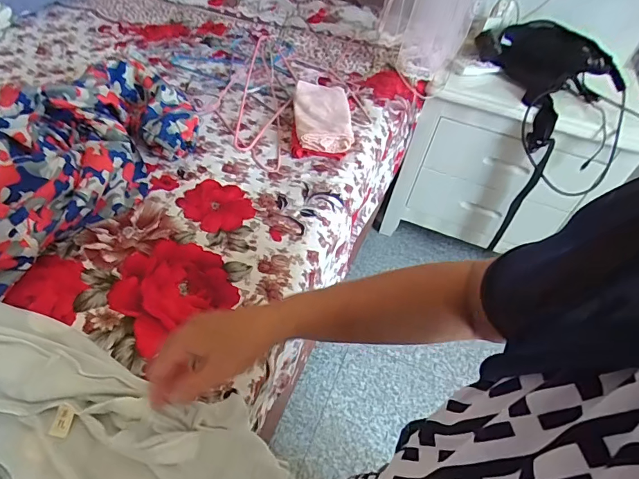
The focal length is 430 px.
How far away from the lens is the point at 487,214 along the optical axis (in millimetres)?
1238

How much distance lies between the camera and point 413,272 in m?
0.406

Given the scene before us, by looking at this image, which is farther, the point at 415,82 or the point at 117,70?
the point at 415,82

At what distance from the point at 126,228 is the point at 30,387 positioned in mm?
262

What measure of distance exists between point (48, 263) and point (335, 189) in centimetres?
43.6

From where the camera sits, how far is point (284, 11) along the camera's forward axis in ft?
3.794

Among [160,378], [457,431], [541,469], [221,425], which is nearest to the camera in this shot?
[541,469]

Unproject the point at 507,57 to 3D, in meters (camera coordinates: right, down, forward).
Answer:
(0.472, -0.462, 1.137)

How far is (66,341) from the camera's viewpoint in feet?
1.392

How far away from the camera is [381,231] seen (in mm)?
1414

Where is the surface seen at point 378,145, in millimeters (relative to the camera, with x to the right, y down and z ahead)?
(114, -185, 859)

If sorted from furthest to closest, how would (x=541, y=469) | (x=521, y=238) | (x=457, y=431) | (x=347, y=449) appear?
(x=521, y=238), (x=347, y=449), (x=457, y=431), (x=541, y=469)

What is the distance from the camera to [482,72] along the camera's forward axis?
1.121 m

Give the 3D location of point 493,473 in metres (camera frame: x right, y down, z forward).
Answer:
(0.085, 0.115, 0.219)

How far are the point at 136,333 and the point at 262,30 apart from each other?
2.980ft

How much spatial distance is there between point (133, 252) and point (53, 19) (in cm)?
85.3

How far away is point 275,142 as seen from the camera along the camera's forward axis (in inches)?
31.23

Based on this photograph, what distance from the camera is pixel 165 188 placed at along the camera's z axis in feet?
2.167

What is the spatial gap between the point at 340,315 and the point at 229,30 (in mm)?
976

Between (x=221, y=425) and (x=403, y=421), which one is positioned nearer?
(x=221, y=425)

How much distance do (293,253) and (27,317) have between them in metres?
0.333

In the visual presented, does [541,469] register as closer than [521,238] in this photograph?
Yes

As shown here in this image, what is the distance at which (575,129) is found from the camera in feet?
3.309
